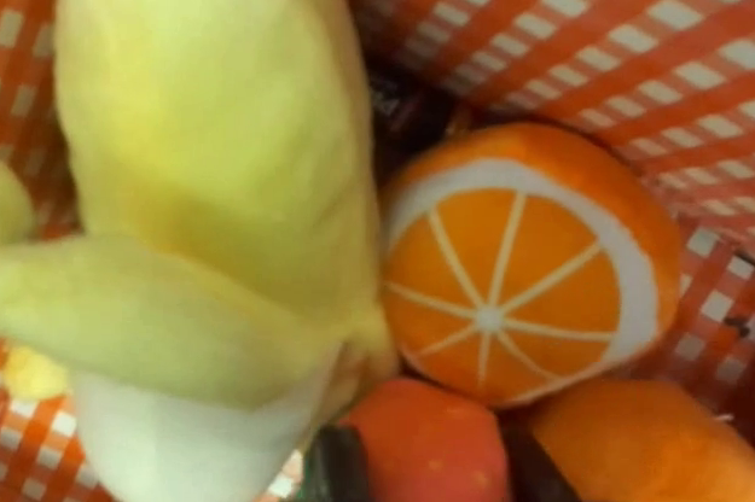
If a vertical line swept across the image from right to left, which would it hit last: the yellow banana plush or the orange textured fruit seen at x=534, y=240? the yellow banana plush
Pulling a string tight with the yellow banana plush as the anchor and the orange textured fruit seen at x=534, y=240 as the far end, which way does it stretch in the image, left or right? right
